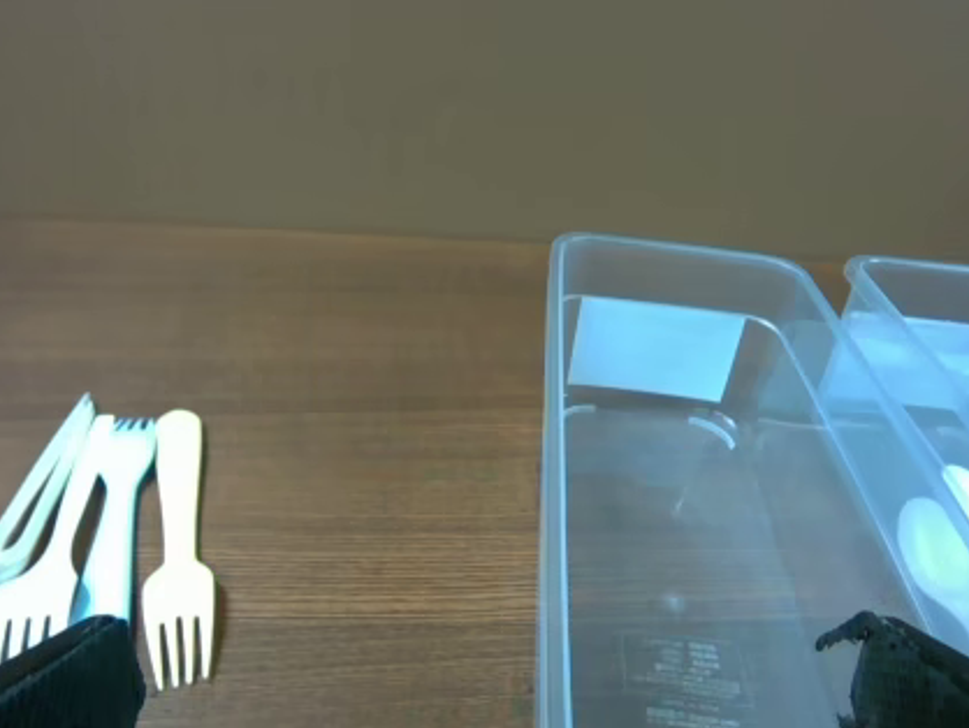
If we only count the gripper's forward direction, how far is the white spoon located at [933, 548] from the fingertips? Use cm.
Roughly 17.3 cm ahead of the tips.
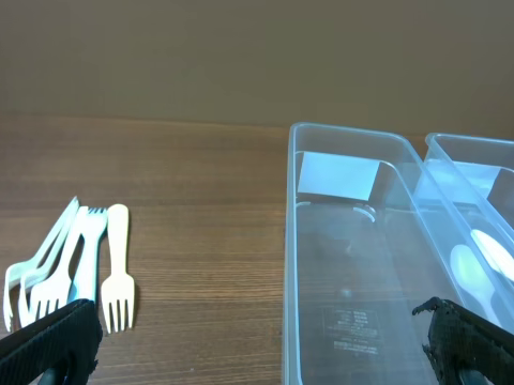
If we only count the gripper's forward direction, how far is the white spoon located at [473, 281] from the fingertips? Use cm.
Roughly 16.3 cm ahead of the tips.
